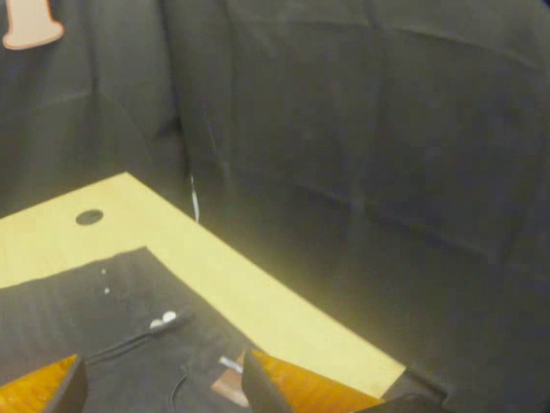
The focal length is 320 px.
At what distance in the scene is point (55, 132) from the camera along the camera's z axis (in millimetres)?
628

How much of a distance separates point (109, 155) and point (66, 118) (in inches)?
6.39

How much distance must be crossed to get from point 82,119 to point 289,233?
0.60 metres

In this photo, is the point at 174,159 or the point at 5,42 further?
the point at 174,159

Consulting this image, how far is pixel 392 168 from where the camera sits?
0.63 metres

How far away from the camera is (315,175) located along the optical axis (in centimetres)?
71.9

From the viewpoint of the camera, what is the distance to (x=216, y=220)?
86.1 centimetres

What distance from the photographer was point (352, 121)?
0.66 metres

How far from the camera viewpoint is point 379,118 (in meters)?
0.63

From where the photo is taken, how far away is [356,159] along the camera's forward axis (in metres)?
0.67

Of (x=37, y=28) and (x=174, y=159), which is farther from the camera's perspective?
(x=174, y=159)

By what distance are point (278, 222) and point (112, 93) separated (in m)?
0.56

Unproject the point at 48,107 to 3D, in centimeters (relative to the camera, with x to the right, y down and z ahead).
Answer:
(-50.8, -29.3, 59.5)

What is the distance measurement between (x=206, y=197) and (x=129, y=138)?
27.5 centimetres

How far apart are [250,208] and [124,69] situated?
0.52 metres

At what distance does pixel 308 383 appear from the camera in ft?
0.35

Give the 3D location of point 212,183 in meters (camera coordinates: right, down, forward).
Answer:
(-0.162, -0.070, 0.840)

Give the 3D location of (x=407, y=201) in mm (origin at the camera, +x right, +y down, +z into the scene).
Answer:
(272, -19, 612)

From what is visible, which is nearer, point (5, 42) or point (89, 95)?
point (5, 42)

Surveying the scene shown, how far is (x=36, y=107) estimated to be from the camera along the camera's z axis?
1.887 feet

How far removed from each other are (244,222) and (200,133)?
0.29 meters
